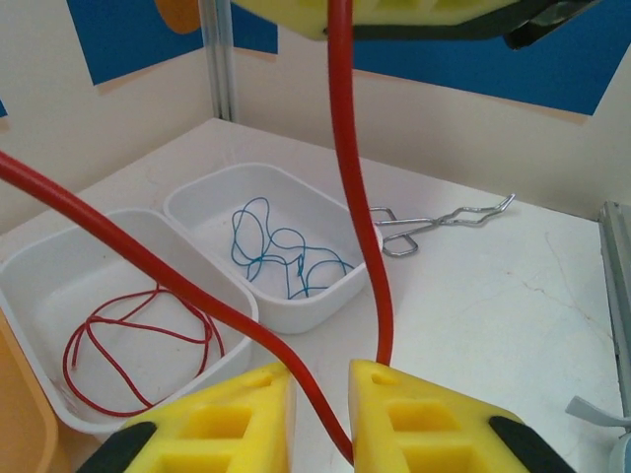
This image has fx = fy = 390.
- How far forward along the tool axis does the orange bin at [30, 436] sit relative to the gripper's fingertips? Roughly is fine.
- 13 cm
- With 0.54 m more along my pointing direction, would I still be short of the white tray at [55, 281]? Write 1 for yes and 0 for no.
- 0
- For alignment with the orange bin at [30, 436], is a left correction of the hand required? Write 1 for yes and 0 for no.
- 1
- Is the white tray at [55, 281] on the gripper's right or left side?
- Left
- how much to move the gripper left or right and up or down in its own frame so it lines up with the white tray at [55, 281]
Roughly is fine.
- 28 cm left; 15 cm down
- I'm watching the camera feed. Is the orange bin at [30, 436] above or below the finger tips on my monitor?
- Below
